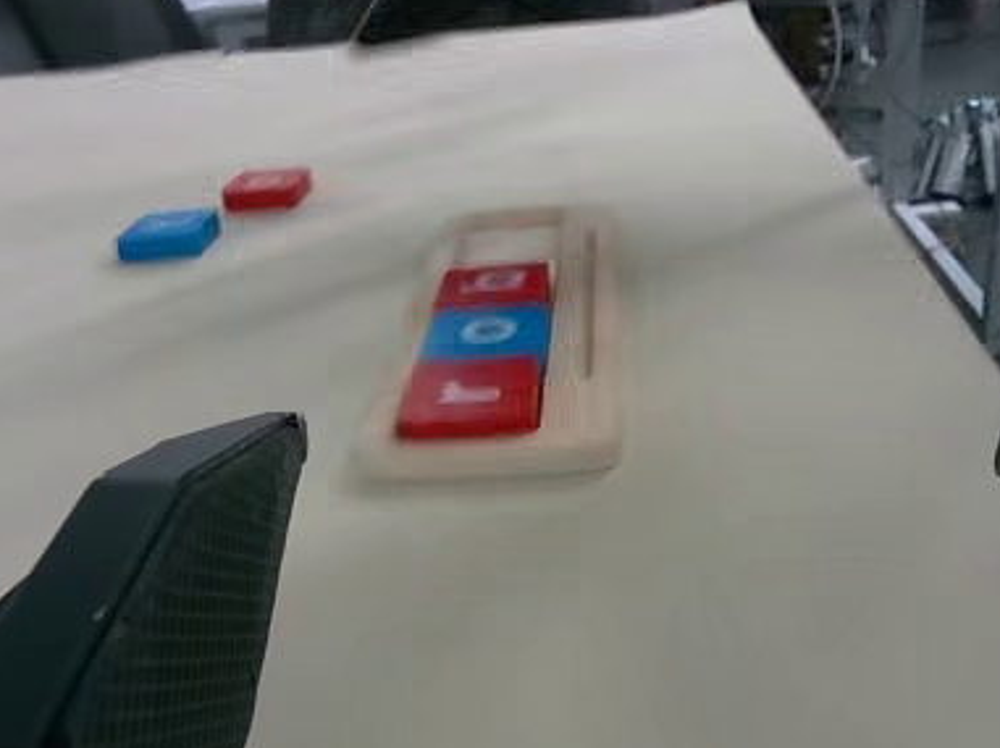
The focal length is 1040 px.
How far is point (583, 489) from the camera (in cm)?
21.8
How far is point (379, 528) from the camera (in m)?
0.21
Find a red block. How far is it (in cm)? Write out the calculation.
Pixel: (455, 400)
Opposite edges: (403, 404), (542, 395)
Span in the image = sqrt((542 - 403)^2 + (404 - 395)^2) = 139 px
True span ≈ 3.2 cm
Depth = focal length * true span / span in the image = 1040 * 3.2 / 139 = 23.9 cm
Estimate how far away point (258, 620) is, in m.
0.09
